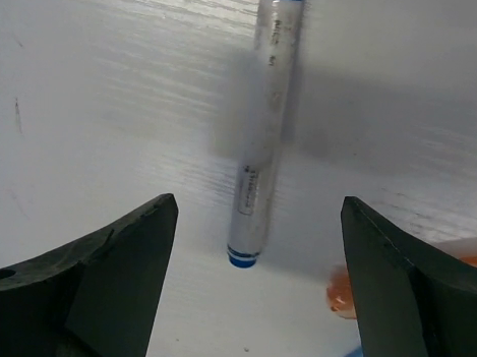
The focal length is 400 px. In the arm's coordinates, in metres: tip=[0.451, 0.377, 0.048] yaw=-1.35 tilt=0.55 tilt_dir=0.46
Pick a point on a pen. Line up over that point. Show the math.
Pen: pixel (269, 86)
Going straight down, the gripper lands at: (264, 186)
Gap right in the image ≈ 0.002 m
Gap up in the image ≈ 0.042 m
Image right, in the arm's axes = (cos(yaw), sin(yaw)) = (cos(-1.35), sin(-1.35)) = (0.219, -0.976)
Image up, in the arm's axes = (-sin(yaw), cos(yaw)) = (0.976, 0.219)
Move = gap right × image right + gap up × image up = 0.002 × (0.219, -0.976) + 0.042 × (0.976, 0.219) = (0.041, 0.007) m
Target = tip + move = (0.451, 0.377) + (0.041, 0.007) = (0.492, 0.384) m
Distance to move = √(0.041² + 0.007²) = 0.042 m
Lined up before moving (within 0.02 m)? 0.042 ≥ 0.02, so no
